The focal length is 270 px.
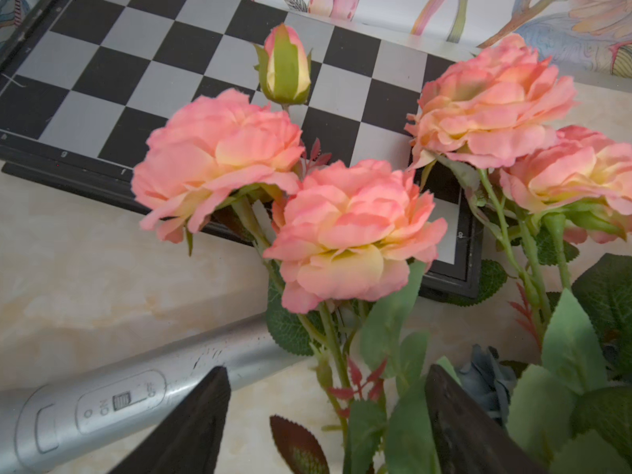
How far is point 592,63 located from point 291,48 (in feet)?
1.100

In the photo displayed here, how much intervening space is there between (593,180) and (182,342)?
0.216 meters

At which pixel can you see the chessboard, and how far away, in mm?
(157, 81), 173 mm

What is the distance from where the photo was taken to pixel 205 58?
179 mm

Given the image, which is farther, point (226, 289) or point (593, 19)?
point (593, 19)

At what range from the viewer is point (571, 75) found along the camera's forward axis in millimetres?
247

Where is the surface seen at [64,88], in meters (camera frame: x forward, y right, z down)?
(0.170, -0.154, -0.086)

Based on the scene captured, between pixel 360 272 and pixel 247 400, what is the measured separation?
0.117m

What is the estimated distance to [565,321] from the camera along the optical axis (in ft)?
0.373

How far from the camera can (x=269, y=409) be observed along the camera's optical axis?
16.0 centimetres

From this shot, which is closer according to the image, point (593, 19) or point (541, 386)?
point (541, 386)

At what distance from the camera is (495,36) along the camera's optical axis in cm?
25.2

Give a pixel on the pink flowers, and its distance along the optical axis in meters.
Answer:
(351, 235), 0.092 meters

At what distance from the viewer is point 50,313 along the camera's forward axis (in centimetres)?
17.0

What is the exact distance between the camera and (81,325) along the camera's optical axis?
169mm

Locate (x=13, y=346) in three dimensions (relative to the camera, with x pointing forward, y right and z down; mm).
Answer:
(165, -175, 59)

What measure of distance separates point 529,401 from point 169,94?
0.237 meters

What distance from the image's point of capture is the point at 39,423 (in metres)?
0.125

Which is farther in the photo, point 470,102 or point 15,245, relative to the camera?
point 15,245
